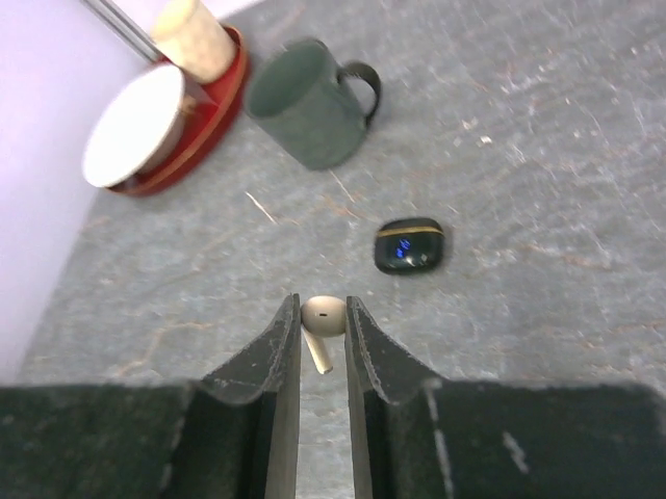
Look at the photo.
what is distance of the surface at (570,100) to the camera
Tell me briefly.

About 30.5cm from the camera.

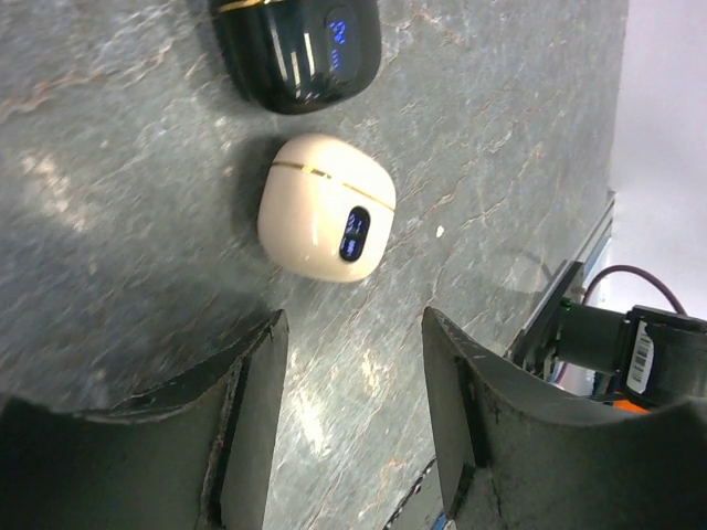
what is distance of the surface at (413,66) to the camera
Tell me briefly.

About 18.9cm from the camera.

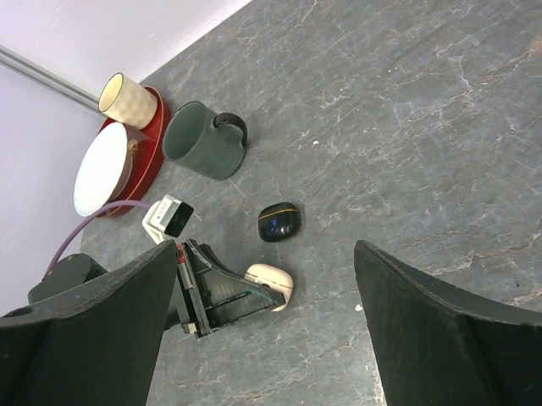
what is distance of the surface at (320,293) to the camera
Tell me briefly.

About 35.0cm from the camera.

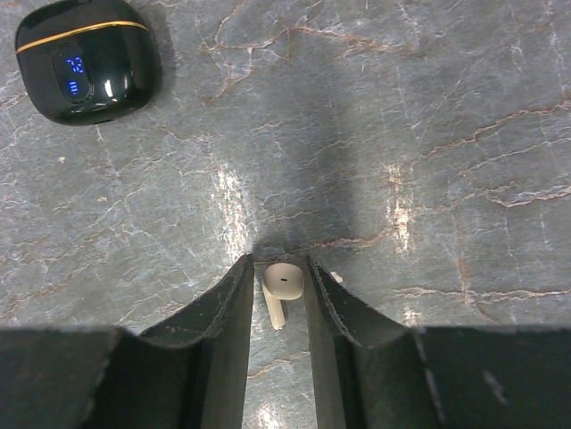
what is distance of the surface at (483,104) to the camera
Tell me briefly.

About 13.2cm from the camera.

